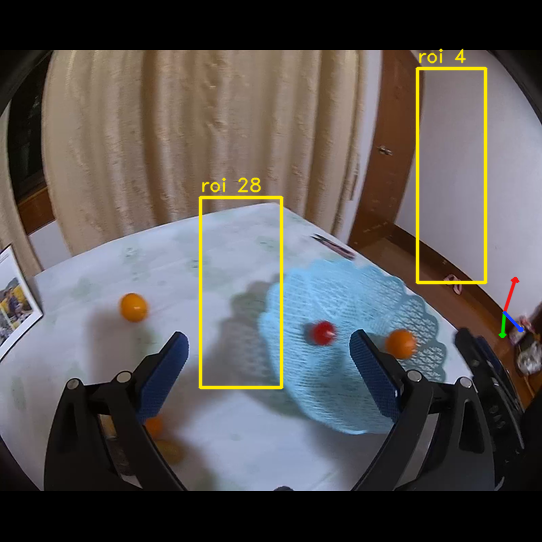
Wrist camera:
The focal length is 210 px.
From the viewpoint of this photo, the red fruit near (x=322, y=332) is 0.214 m away.
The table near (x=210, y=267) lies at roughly 0.324 m from the camera.
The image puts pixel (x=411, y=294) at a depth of 0.227 m.
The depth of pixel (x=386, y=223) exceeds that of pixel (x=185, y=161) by 1.395 m.
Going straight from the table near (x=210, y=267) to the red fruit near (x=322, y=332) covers 0.201 m.
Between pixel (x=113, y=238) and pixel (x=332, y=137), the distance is 0.881 m.
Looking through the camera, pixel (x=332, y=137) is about 0.694 m away.
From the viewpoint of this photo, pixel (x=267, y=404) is 0.173 m away.
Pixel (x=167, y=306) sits 0.254 m from the camera.
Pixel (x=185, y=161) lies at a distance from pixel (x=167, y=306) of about 0.518 m.
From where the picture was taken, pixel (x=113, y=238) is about 0.494 m away.
